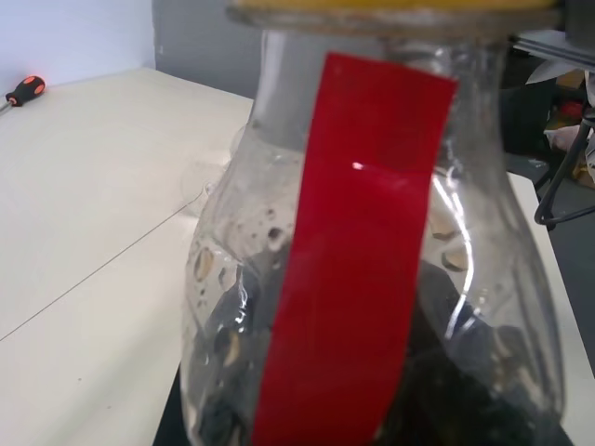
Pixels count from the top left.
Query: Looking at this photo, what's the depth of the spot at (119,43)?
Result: The depth is 0.729 metres.
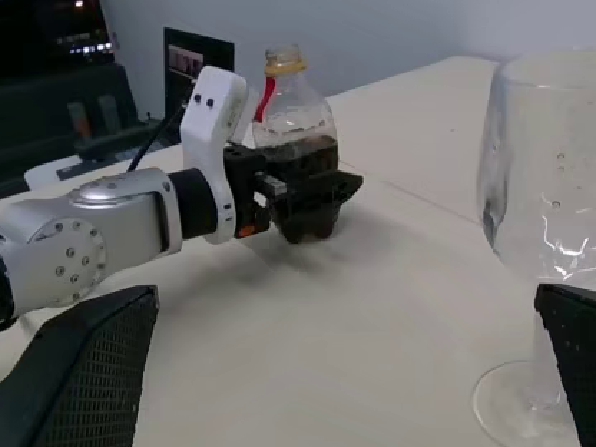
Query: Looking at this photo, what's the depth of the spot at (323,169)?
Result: The depth is 0.431 metres.
